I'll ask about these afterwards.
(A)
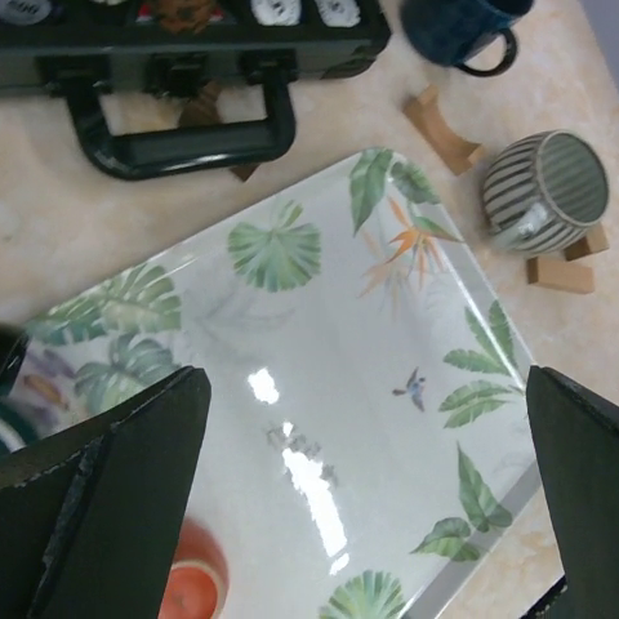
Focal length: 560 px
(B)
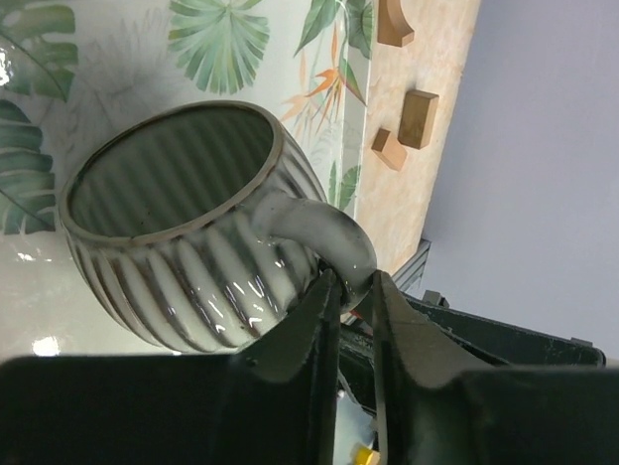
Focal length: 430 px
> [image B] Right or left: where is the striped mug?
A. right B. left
B. left
